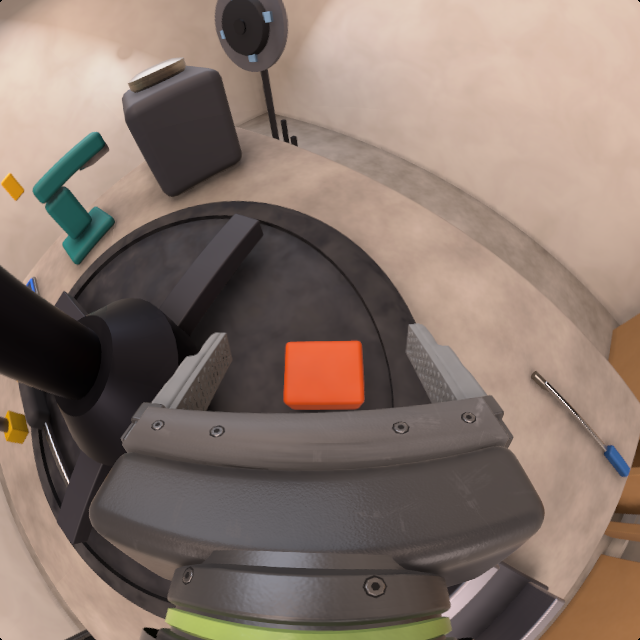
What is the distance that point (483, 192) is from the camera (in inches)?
56.97

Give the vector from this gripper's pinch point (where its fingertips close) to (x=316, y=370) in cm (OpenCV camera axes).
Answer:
(-0.1, 2.3, 3.7)

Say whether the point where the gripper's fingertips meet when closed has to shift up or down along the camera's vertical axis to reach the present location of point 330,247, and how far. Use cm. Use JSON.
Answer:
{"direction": "up", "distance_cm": 9.5}

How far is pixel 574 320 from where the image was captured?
1125 millimetres

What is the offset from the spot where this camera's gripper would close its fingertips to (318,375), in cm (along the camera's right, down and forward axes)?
(0.1, 2.7, 3.5)

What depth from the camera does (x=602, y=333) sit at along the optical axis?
1071 mm

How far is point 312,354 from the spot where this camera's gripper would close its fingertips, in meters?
0.044

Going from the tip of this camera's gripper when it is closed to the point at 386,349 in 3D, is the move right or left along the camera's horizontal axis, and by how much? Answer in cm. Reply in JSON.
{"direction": "right", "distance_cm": 6.3}

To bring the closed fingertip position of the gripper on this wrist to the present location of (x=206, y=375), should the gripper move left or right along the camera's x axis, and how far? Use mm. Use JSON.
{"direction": "left", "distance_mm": 56}

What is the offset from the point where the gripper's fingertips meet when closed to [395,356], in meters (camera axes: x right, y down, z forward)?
(0.071, 0.019, 0.079)

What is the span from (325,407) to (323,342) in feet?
0.169

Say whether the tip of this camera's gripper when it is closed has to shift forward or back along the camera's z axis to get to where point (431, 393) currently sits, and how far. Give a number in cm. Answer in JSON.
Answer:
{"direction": "back", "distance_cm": 4.3}

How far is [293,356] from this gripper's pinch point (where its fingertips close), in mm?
48

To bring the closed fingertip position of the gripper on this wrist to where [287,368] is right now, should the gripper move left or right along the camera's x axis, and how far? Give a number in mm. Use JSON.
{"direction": "left", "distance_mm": 23}

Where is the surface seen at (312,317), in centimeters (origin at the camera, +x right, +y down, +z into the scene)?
(-0.7, -0.2, 27.0)

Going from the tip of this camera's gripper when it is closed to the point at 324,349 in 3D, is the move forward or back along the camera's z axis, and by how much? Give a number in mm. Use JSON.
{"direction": "forward", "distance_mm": 43}

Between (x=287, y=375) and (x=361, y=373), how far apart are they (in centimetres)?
5.5

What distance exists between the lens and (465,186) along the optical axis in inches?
59.91

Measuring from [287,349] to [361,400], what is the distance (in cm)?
6.8

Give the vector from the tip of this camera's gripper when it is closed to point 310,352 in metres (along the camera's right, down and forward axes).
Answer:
(-0.006, 0.011, 0.043)
